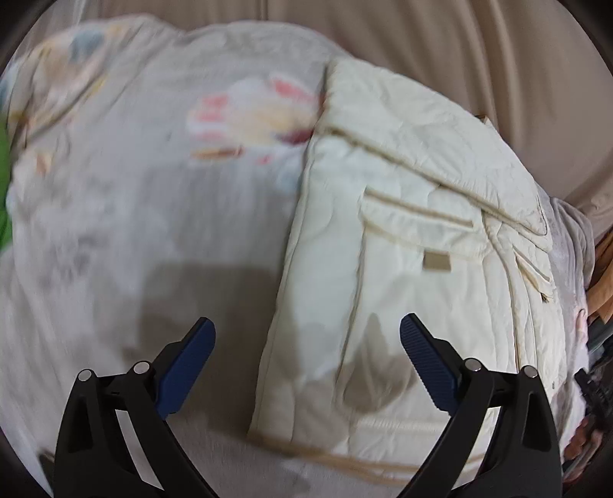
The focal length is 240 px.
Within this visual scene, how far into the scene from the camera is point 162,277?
137mm

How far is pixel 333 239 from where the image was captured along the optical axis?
188mm

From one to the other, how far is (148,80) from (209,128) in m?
0.182

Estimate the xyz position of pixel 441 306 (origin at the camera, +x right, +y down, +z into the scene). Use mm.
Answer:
(113, 46, 171)

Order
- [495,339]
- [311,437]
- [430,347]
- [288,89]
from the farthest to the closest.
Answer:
[288,89], [495,339], [311,437], [430,347]

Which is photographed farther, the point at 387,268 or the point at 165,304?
the point at 387,268

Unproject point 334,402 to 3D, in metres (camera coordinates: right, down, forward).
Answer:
(0.017, 0.090, 0.120)

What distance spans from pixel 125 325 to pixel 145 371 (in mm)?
78

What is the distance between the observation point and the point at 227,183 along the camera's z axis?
0.642 ft

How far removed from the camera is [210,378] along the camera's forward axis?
114 mm

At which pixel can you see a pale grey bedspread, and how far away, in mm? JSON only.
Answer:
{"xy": [134, 215], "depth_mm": 154}

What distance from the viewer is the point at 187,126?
8.76 inches

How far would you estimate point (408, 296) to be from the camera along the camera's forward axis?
0.554ft

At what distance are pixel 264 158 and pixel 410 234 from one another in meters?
0.160

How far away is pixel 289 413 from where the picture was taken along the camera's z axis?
0.111m

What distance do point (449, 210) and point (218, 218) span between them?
0.244 meters

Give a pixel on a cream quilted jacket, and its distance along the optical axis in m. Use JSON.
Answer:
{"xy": [402, 238], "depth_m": 0.196}

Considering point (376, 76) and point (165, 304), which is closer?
point (165, 304)

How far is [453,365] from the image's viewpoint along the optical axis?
6.7 cm
